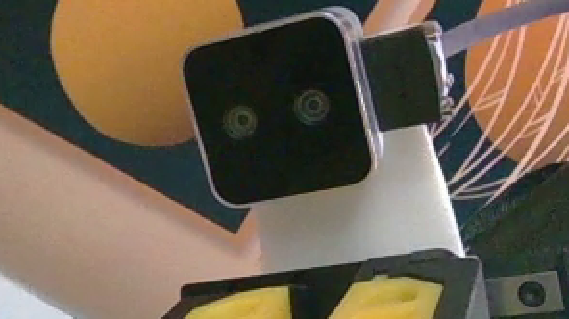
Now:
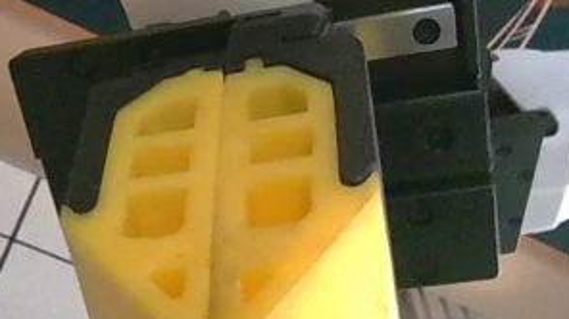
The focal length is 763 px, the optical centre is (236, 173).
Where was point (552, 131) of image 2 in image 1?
moved
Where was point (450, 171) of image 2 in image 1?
moved
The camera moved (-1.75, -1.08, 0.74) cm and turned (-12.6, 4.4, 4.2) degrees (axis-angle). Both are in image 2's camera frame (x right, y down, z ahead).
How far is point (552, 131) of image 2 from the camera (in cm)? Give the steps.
Match in image 1: it moved, so can't triangulate
Estimated depth: about 28.0 cm
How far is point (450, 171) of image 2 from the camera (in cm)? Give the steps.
Match in image 1: it moved, so can't triangulate
Estimated depth: about 17.0 cm
